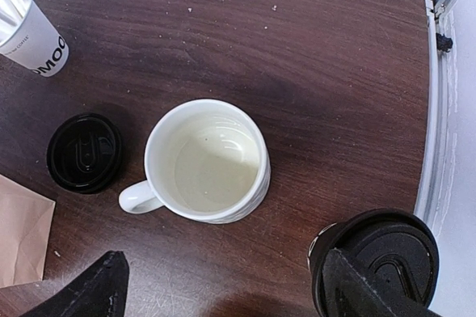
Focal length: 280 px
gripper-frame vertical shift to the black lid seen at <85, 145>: 0.048 m down
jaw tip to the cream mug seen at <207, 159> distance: 0.182 m
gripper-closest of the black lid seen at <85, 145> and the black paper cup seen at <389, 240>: The black paper cup
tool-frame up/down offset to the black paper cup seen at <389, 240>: 0.027 m down
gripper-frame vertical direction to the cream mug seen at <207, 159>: Down
